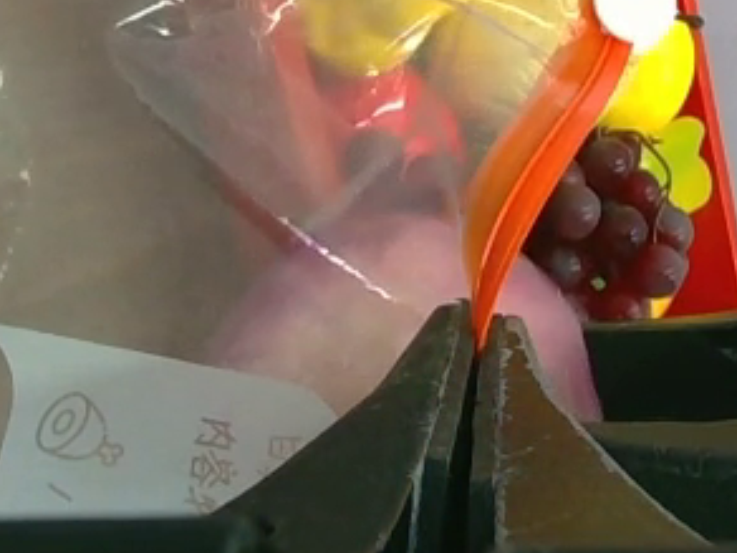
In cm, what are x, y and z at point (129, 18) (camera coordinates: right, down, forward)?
(-8.0, -8.8, 34.3)

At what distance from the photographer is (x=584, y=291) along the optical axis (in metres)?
0.36

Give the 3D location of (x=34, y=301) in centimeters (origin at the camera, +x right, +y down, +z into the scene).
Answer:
(-10.4, 0.7, 33.6)

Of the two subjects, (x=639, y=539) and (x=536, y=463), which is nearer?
(x=639, y=539)

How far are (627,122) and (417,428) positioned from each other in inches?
13.14

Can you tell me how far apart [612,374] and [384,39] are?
175 mm

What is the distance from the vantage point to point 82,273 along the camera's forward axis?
1.134ft

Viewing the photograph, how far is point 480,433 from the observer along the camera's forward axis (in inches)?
3.79

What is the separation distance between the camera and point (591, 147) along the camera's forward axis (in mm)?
370

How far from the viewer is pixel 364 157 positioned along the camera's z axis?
365mm

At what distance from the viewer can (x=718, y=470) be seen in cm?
13.3

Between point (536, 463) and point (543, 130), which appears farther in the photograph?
point (543, 130)

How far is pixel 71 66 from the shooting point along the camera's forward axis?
342 mm

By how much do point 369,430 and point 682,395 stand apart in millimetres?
139

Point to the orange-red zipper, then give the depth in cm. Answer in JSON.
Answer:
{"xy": [531, 145], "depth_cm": 14.2}

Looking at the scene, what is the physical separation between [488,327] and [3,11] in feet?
0.84

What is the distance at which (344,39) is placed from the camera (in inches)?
13.87

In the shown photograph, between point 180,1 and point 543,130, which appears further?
point 180,1
